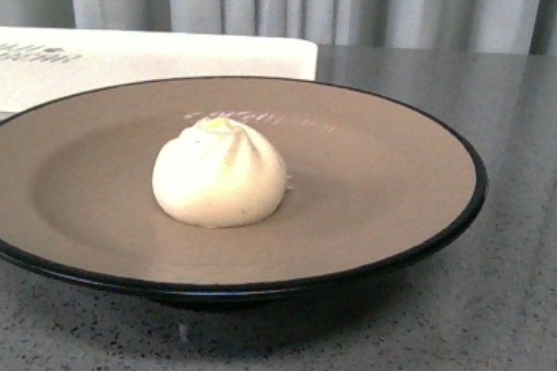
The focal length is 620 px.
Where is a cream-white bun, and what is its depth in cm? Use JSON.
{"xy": [219, 176], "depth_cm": 24.7}
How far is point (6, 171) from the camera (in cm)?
26.5
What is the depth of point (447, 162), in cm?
26.7
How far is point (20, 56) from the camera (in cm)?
62.2
